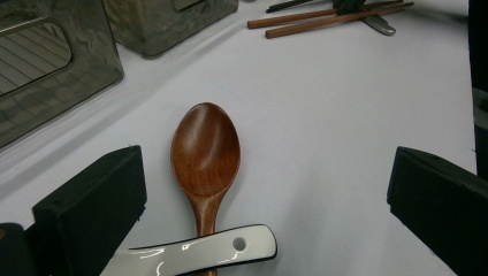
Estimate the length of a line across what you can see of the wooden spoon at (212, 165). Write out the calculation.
Actual size ≈ 4.0 cm
Edge pixels: (178, 179), (240, 155)
Apparent size = √((240 − 178)² + (179 − 155)²) = 66 px
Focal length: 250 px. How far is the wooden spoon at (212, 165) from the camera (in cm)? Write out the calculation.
Distance = focal length × actual size ÷ apparent size = 250 × 4.0 ÷ 66 = 15.2 cm
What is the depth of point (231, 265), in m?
0.113
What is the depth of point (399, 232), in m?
0.147
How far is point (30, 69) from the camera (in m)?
0.194
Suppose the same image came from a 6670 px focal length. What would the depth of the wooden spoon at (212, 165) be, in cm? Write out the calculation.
Distance = focal length × actual size ÷ apparent size = 6670 × 4.0 ÷ 66 = 404.2 cm
